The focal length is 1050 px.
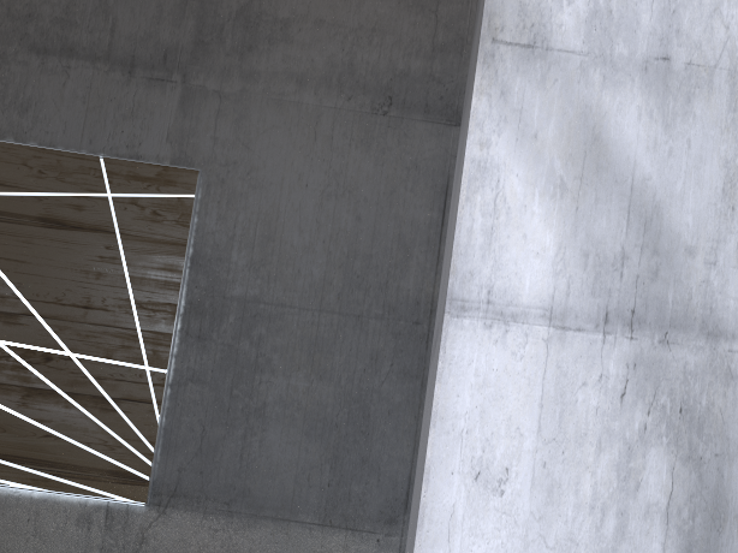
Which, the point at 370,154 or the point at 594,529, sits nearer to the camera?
the point at 594,529

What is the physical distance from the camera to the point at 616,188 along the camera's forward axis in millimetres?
1347

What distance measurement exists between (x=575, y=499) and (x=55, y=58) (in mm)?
4358

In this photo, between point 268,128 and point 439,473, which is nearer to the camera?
point 439,473

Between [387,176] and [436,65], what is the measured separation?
0.58 m

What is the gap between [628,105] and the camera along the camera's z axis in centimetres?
137

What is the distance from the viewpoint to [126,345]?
15.5 feet

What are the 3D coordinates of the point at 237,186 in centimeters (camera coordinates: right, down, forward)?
(-59, -39, 493)

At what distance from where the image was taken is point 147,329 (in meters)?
4.75

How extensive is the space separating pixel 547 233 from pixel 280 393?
11.4 ft

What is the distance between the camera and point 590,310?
131 centimetres

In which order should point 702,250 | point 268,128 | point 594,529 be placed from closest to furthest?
point 594,529 < point 702,250 < point 268,128

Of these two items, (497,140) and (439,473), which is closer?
(439,473)

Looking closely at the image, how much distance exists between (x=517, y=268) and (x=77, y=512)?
3.72 meters

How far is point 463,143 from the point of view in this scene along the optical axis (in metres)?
1.54

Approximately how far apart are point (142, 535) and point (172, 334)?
890 millimetres

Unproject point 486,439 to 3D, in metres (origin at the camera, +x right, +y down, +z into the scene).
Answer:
(0.14, 0.20, 1.27)

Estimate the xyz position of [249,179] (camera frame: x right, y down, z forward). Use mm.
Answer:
(-537, -428, 4941)

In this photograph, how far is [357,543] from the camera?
4.54 m

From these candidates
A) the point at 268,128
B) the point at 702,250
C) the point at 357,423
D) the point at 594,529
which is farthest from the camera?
the point at 268,128

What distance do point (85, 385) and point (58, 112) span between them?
1260mm

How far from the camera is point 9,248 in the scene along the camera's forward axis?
15.9 ft

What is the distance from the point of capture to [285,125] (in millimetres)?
5002
